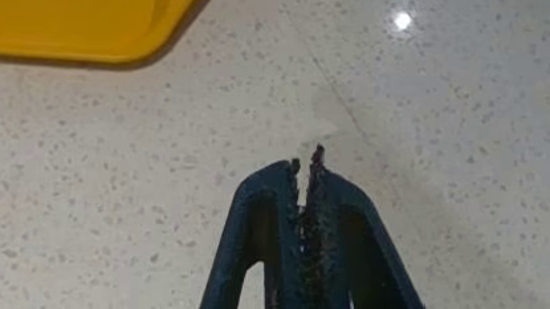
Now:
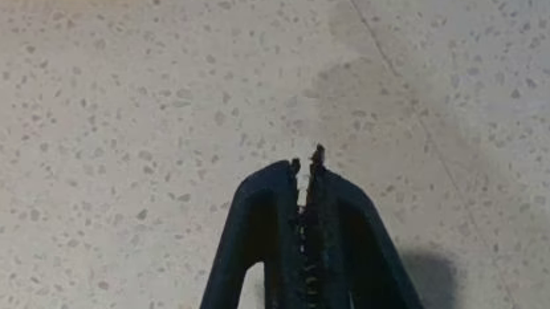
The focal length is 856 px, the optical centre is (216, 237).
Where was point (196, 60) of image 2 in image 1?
[200, 132]
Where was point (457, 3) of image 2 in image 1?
[419, 87]
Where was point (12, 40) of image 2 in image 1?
[46, 115]
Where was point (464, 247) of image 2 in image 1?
[430, 285]
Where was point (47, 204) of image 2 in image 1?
[72, 249]
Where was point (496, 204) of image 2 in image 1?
[457, 250]
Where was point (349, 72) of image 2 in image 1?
[329, 142]
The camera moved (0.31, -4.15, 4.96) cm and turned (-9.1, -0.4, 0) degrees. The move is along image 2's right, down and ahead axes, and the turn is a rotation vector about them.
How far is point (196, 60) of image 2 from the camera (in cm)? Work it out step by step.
Match in image 1: (200, 132)
Lens distortion: small
Corrected for the turn = (200, 132) rotated by (9.1, 0.4, 0) degrees = (206, -10)
Shift in y = -10 − 60 = -70 px
Pixels from centre = -10 − 237 = -247 px
Depth = (focal length × move down − pixels from centre × move ahead) / shift = (856 × (-4.15) − (-247) × 4.96) / (-70) = (-3552.4 − (-1225.12)) / (-70) = -2327.28 / (-70) = 33.2 cm
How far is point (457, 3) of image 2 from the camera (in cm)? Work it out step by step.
Match in image 1: (419, 87)
Lens distortion: small
Corrected for the turn = (419, 87) rotated by (9.1, 0.4, 0) degrees = (434, -59)
Shift in y = -59 − 3 = -62 px
Pixels from centre = -59 − 237 = -296 px
Depth = (focal length × move down − pixels from centre × move ahead) / shift = (856 × (-4.15) − (-296) × 4.96) / (-62) = (-3552.4 − (-1468.16)) / (-62) = -2084.24 / (-62) = 33.6 cm
